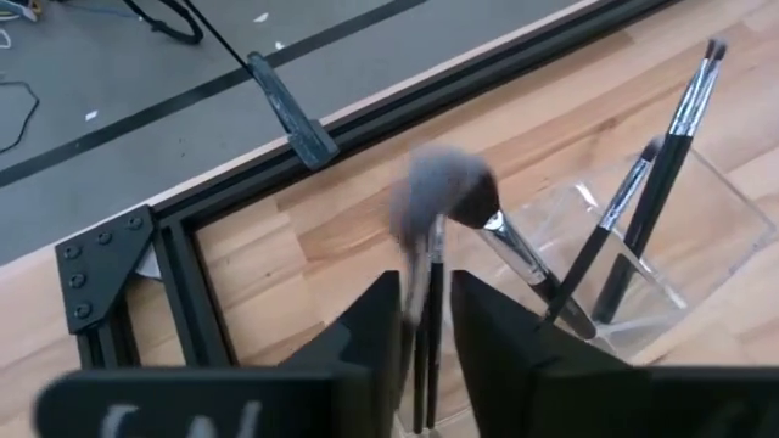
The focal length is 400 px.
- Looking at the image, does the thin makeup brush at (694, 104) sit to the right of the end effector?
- yep
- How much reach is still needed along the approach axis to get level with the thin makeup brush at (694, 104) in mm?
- 84mm
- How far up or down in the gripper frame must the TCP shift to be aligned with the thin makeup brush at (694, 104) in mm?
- 46mm up
